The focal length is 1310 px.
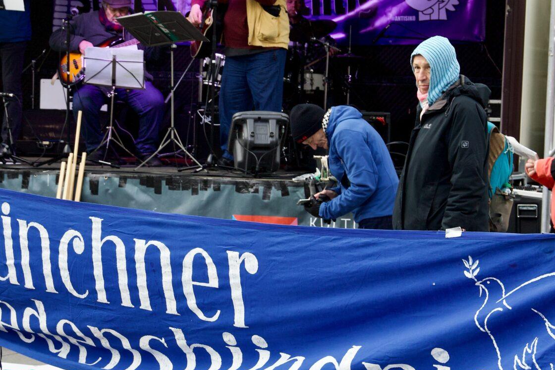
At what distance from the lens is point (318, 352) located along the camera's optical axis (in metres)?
4.90

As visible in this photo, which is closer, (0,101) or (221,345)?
(221,345)

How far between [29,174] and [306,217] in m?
2.63

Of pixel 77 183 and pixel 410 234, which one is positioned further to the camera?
pixel 77 183

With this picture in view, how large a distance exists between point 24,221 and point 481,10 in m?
10.1

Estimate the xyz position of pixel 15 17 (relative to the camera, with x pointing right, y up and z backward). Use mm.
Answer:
(-2847, 1817, -14290)

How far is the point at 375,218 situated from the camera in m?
8.18

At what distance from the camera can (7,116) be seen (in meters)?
13.6

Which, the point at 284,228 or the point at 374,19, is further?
the point at 374,19

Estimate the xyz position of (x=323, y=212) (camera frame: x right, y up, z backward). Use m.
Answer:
(0.28, -0.17, -8.04)

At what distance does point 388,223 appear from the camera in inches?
322

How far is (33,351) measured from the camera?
6.00 meters

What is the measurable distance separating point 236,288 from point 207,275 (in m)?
0.15

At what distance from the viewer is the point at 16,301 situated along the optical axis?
595cm

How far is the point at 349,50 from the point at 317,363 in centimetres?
1105

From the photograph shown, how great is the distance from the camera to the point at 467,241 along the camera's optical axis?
453 centimetres

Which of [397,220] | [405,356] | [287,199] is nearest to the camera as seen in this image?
[405,356]

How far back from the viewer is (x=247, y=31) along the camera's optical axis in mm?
13141

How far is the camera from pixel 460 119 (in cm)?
723

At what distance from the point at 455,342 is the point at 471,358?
80 mm

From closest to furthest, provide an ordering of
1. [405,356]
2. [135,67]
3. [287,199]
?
[405,356] → [287,199] → [135,67]

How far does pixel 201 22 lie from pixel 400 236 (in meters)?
8.83

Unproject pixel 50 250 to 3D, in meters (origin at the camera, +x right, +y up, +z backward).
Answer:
(-1.00, -0.29, -5.76)
